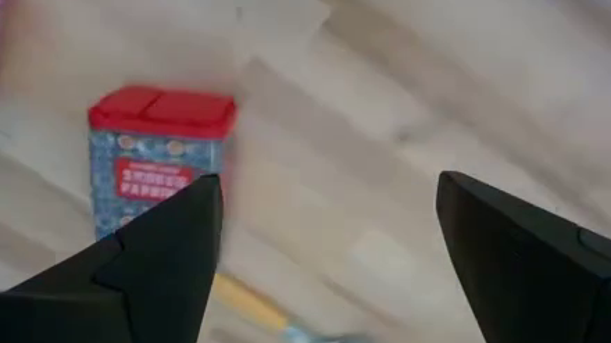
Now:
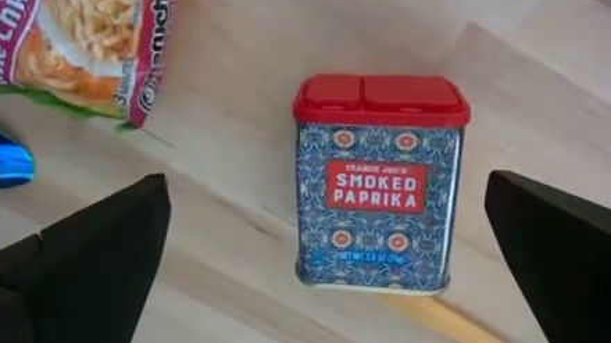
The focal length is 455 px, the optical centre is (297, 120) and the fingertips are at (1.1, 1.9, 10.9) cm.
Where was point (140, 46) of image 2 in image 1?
out of view
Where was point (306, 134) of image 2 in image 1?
[96, 136]
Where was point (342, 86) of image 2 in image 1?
[137, 99]
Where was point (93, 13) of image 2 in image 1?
out of view
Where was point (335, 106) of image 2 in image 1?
[119, 115]
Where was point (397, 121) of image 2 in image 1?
[166, 131]
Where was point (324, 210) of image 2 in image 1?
[114, 198]
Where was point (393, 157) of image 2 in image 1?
[166, 160]
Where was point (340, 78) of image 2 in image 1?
[145, 91]
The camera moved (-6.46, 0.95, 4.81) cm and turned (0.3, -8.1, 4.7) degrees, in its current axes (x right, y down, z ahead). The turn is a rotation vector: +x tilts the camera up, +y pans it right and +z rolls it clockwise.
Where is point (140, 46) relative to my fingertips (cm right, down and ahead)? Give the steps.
In image 1: out of view, so can't triangulate
Depth by eye ≈ 17.9 cm
Right of the camera = (x - centre x) · depth / focal length = (140 - 297) · 17.9 / 455 = -6.2 cm
Down from the camera = (y - centre y) · depth / focal length = (46 - 120) · 17.9 / 455 = -2.9 cm
Offset = (right, down, depth) - fingertips = (-6.2, -2.9, 17.9) - (1.1, 1.9, 10.9) = (-7.3, -4.8, 7.0) cm
Between the fingers? no
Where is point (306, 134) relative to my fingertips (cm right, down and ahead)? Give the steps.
In image 1: (96, 136)
Lens distortion: small
Without the rotation = (96, 136) rotated by (-0.3, 8.1, -4.7) degrees = (171, 151)
Disparity in x = 171 - 306 = -135 px
Pixels from centre = 171 - 297 = -126 px
Depth = (focal length · move right - pixels from centre · move ahead) / disparity = (455 · (-6.46) - (-126) · 4.81) / (-135) = (-2939.3 - (-606.06)) / (-135) = -2333.24 / (-135) = 17.3 cm
Right of the camera = (x - centre x) · depth / focal length = (306 - 297) · 17.3 / 455 = 0.3 cm
Down from the camera = (y - centre y) · depth / focal length = (134 - 120) · 17.3 / 455 = 0.5 cm
Offset = (right, down, depth) - fingertips = (0.3, 0.5, 17.3) - (1.1, 1.9, 10.9) = (-0.8, -1.4, 6.4) cm
Between the fingers? no
